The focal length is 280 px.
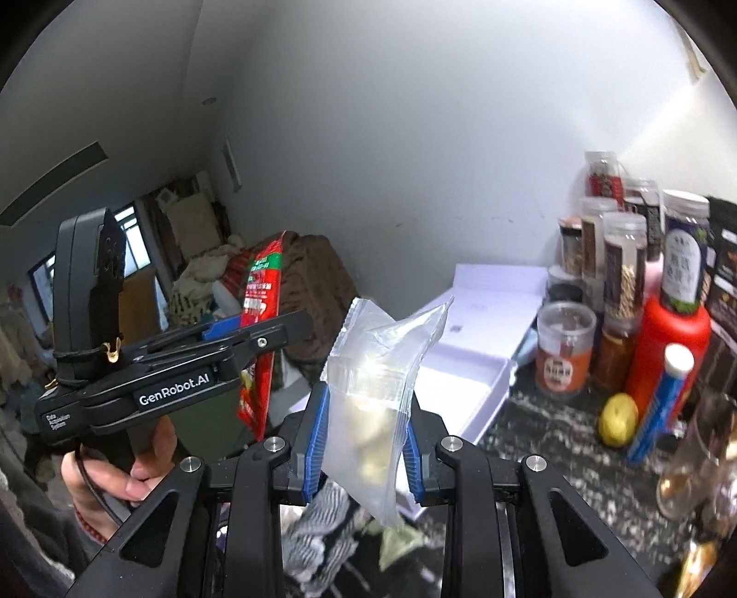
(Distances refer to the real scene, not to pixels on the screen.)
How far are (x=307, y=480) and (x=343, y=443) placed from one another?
0.049 m

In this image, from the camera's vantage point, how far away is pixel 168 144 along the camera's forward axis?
5.288 ft

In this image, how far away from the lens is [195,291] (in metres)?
1.859

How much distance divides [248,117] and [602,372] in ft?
5.809

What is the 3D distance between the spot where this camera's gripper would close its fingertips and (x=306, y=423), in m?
0.046

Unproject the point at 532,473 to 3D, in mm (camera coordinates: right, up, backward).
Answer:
(45, -42, -57)

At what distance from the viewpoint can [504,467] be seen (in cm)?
6.5

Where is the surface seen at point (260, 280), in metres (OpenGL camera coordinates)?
(-0.068, 0.022, -0.177)

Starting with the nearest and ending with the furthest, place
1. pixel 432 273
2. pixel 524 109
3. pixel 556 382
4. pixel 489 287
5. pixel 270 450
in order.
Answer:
pixel 270 450 → pixel 556 382 → pixel 524 109 → pixel 489 287 → pixel 432 273

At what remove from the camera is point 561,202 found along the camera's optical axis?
0.387 m

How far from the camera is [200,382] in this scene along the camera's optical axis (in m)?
0.103

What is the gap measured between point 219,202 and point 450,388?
3103 millimetres

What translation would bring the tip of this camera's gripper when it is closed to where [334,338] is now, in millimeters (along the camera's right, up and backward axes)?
(-103, -45, -839)

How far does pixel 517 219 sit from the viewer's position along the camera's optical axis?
1.580 feet

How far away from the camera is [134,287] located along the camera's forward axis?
91.5cm

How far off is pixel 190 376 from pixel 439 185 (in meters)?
0.640

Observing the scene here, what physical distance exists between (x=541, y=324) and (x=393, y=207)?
0.557 meters

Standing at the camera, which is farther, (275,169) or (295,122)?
(275,169)

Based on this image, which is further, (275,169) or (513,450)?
(275,169)

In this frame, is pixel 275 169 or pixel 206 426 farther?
pixel 275 169

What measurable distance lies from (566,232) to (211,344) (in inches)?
19.75

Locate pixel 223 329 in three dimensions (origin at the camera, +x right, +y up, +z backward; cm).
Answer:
(-10.2, -1.1, -19.0)

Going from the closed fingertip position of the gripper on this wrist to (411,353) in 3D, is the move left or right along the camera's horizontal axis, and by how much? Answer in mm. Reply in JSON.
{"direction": "right", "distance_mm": 19}

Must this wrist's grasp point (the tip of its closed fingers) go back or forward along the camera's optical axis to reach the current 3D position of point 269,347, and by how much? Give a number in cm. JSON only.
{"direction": "forward", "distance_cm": 1.9}

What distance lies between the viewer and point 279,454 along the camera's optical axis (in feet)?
0.235

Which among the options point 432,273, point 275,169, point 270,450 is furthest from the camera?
point 275,169

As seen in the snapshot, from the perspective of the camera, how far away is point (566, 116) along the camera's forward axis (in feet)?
0.952
